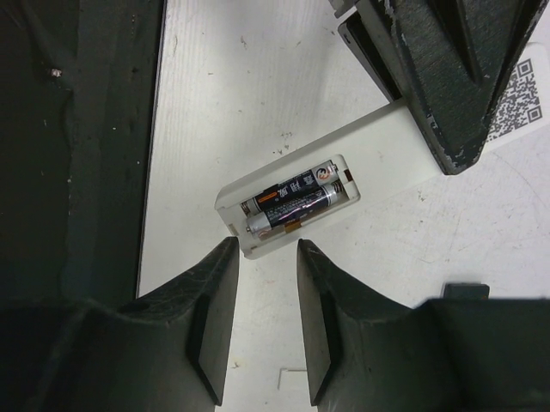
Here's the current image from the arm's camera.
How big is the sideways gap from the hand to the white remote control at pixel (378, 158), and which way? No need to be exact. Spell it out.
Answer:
right: two inches
